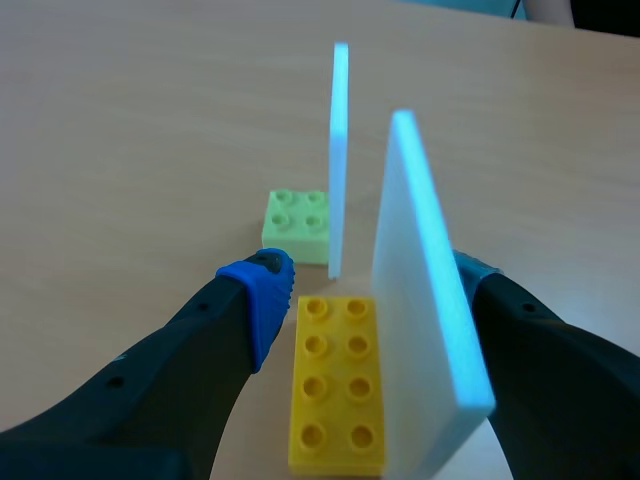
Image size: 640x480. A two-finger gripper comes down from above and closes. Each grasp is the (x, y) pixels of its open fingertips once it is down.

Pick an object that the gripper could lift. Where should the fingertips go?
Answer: [[298, 150], [368, 154]]

